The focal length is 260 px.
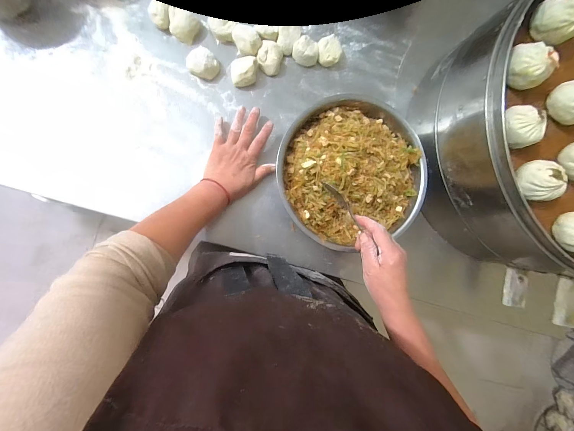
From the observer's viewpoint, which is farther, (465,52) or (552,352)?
(552,352)

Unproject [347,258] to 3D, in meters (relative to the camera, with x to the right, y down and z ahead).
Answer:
(0.121, 0.086, 0.522)

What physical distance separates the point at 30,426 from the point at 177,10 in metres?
0.558

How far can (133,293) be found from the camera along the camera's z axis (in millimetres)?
259

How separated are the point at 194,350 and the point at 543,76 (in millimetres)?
526

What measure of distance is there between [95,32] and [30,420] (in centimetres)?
56.9

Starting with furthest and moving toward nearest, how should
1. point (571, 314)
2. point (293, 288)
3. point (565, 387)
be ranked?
1. point (565, 387)
2. point (571, 314)
3. point (293, 288)

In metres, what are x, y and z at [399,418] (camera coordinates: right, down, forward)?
(0.072, 0.130, 0.167)

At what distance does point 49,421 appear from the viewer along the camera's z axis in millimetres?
132

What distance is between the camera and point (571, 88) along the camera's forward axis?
372 mm

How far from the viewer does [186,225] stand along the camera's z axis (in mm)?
359

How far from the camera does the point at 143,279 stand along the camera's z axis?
28.2cm

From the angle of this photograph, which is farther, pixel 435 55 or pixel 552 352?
pixel 552 352

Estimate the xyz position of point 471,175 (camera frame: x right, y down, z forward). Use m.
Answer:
(0.281, -0.061, 0.397)

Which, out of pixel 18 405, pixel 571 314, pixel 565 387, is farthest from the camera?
pixel 565 387

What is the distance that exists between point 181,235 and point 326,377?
26.0cm

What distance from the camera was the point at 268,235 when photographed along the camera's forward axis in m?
0.491

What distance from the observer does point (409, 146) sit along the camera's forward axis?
1.515 ft

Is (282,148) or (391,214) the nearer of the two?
(282,148)

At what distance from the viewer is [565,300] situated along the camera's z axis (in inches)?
16.29

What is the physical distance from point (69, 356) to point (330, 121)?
1.403ft

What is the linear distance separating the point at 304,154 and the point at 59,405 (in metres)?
0.381

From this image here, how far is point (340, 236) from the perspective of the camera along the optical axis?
1.558ft
